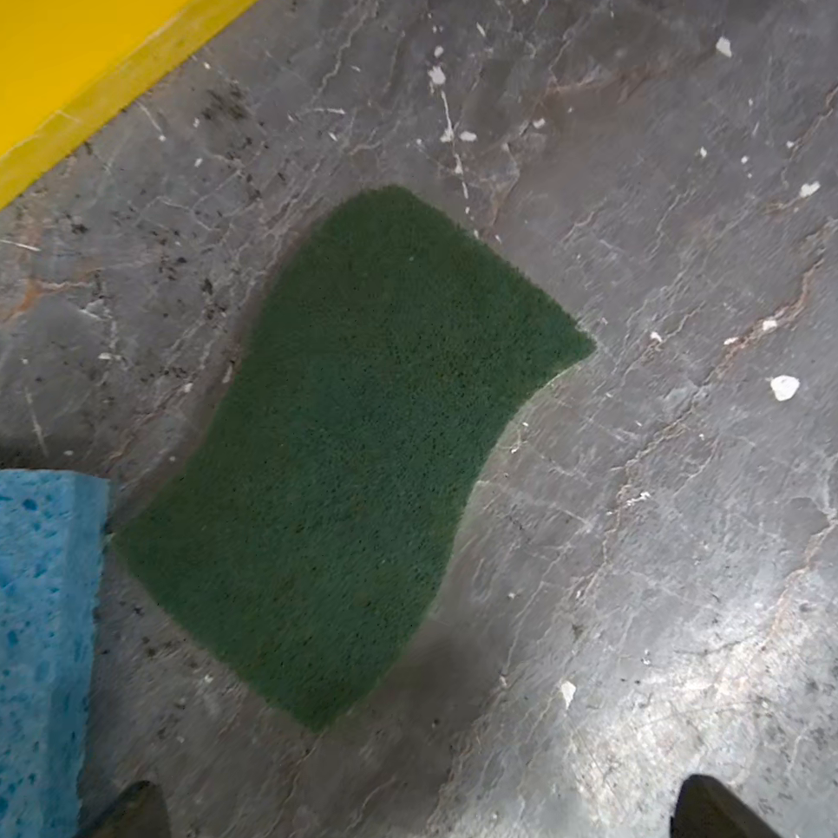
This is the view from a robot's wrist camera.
**Question:** The dark-green wavy sponge right of the gripper?
[a] No
[b] Yes
**Answer:** [a] No

**Question:** How far into the scene is the dark-green wavy sponge, counting from the camera?
[a] 137 mm
[b] 69 mm
**Answer:** [a] 137 mm

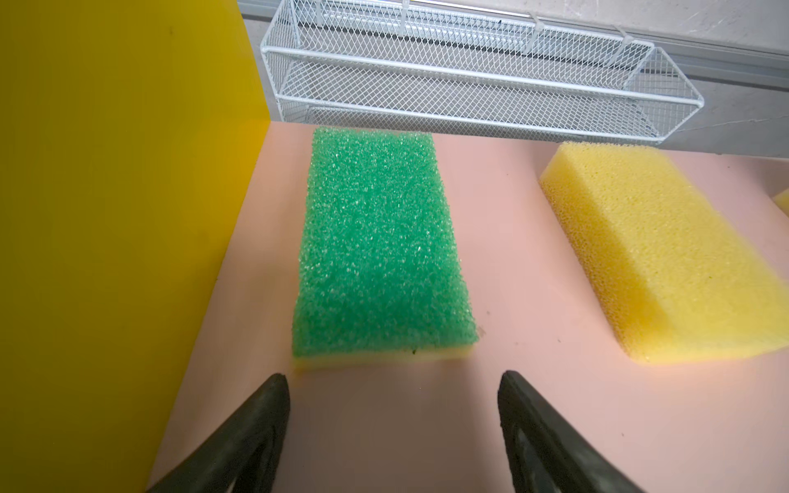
**Question:** How far into the scene is the green-topped sponge near (381,247), counting from the camera?
[a] 72 mm
[b] 285 mm
[c] 180 mm
[d] 114 mm
**Answer:** [d] 114 mm

